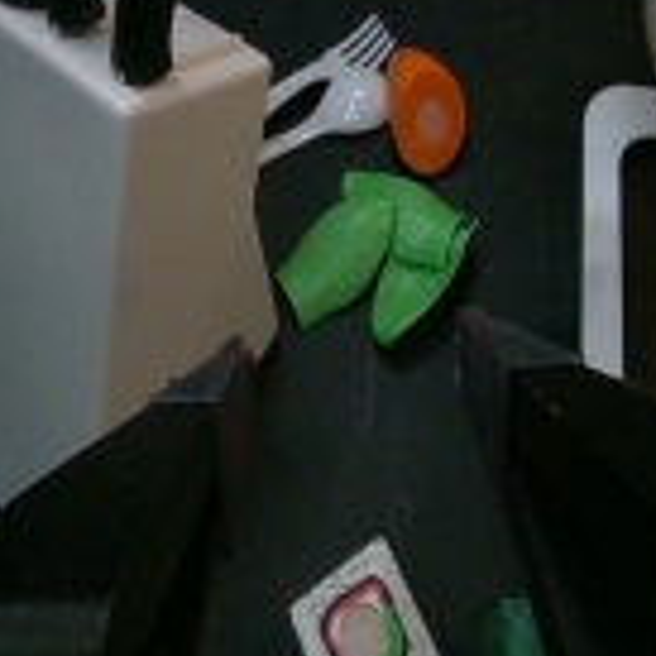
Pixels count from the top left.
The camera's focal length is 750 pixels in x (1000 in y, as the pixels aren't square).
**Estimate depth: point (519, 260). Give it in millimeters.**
Somewhere near 305 millimeters.

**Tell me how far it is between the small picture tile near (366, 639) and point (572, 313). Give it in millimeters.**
My estimate is 132 millimeters.

